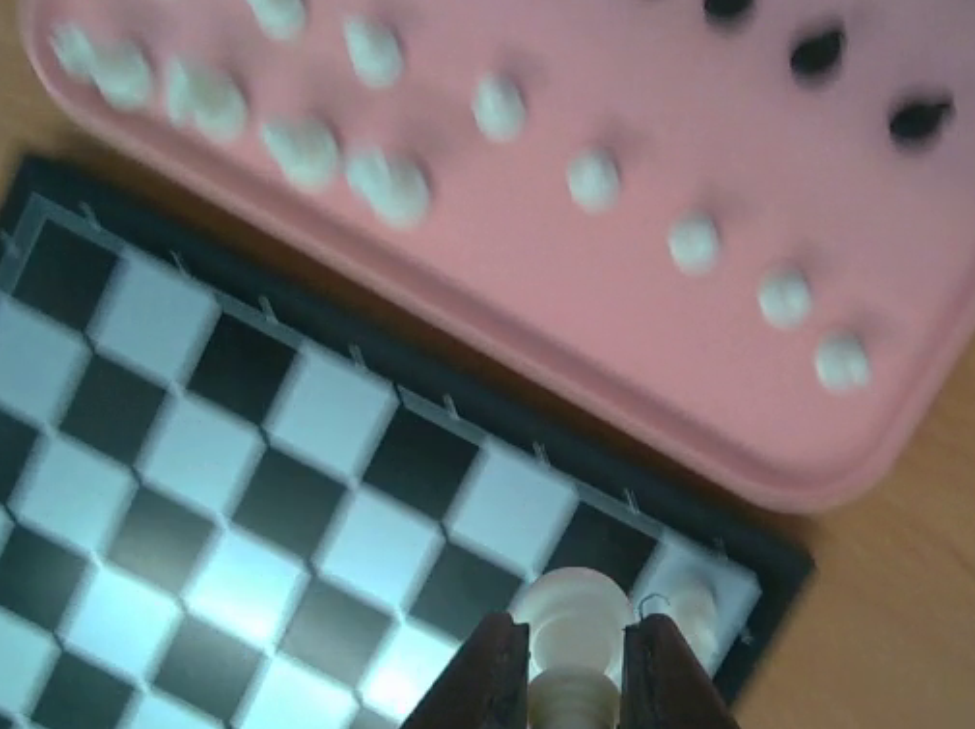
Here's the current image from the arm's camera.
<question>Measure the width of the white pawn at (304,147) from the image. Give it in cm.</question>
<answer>2.0</answer>
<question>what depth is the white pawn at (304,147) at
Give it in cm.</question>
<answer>23.8</answer>
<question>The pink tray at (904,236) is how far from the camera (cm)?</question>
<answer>24.1</answer>
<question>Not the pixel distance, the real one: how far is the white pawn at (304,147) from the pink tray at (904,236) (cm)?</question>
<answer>19.3</answer>
